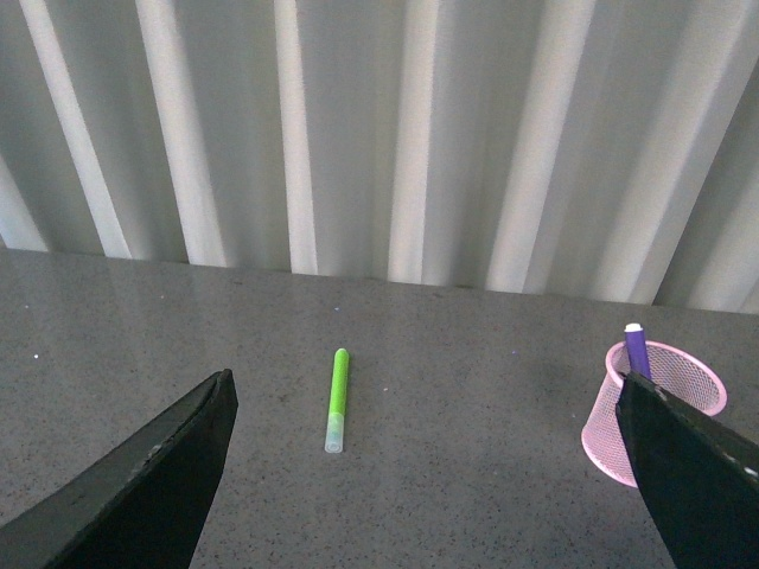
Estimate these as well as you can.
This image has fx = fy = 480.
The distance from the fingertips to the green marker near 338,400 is 38.1 cm.
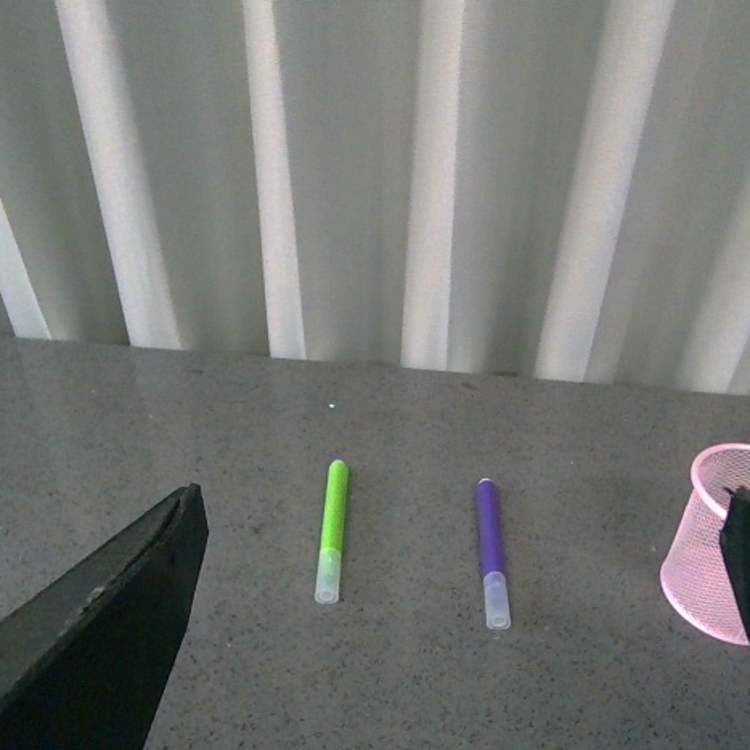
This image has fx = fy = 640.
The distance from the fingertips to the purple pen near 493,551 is 37.7 cm.
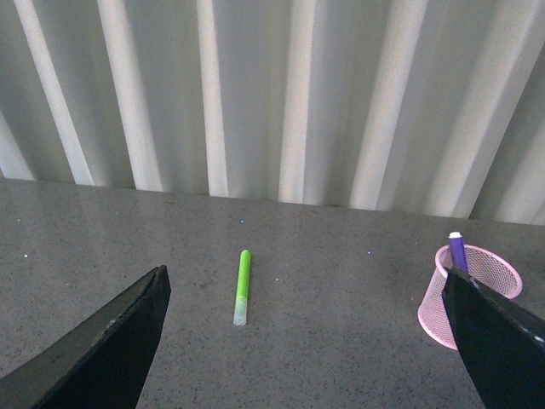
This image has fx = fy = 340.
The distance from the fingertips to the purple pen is 37.3 cm.
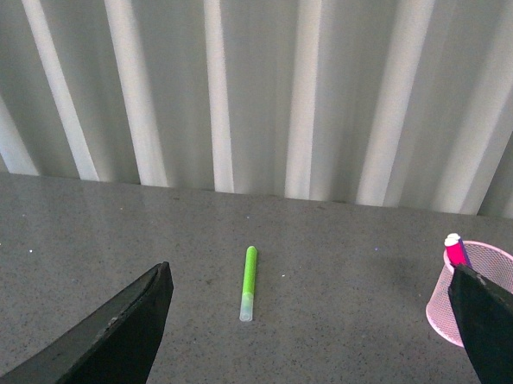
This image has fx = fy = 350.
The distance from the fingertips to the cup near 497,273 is 40.9 cm.
